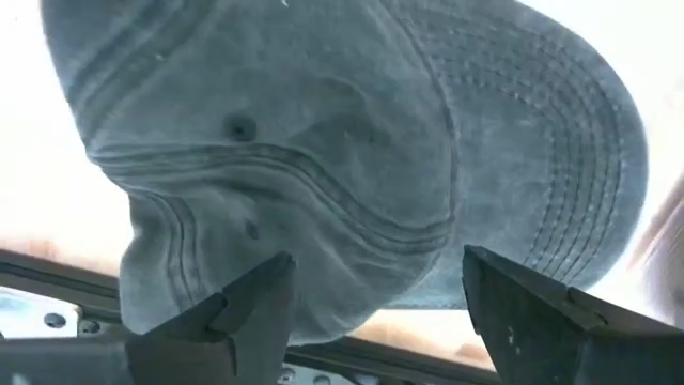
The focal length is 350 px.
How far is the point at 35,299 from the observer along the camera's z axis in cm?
18.3

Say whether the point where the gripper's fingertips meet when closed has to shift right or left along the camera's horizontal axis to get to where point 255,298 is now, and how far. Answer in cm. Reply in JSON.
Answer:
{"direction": "left", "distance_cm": 2.8}

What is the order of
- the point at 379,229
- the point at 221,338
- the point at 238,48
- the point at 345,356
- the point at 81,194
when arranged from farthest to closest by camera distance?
the point at 345,356 > the point at 81,194 > the point at 379,229 > the point at 238,48 > the point at 221,338

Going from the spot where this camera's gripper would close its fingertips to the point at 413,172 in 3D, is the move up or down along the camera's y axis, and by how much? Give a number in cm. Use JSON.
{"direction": "up", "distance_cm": 2.7}

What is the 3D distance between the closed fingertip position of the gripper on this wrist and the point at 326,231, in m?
0.025

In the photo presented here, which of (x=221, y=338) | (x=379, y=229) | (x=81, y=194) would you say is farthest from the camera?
(x=81, y=194)

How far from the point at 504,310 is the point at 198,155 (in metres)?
0.103

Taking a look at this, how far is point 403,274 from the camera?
13.7 cm

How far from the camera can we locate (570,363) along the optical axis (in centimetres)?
6.2

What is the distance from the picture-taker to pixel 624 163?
0.124m

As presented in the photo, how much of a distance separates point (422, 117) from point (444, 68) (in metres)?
0.017

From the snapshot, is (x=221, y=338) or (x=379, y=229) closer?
(x=221, y=338)

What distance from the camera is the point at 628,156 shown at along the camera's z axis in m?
0.123

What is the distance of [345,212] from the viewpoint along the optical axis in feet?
0.401

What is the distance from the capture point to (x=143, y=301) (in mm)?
141

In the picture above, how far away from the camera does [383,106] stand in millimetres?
112

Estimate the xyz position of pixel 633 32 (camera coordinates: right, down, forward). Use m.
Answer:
(0.112, -0.064, 0.133)

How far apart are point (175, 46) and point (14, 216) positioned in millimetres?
153

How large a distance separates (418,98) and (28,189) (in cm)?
18.9

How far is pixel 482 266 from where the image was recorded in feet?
0.298

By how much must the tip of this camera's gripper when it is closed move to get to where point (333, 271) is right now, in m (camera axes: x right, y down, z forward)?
(-0.014, 0.010, 0.024)

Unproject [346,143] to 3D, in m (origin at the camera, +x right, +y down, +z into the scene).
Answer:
(0.001, -0.018, 0.116)

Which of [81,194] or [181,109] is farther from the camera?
[81,194]

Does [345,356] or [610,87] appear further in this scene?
[345,356]

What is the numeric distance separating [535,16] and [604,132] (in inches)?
1.86

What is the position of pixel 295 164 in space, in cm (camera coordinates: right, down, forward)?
(-1.7, -1.1, 11.8)

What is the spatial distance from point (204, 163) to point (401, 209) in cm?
7.0
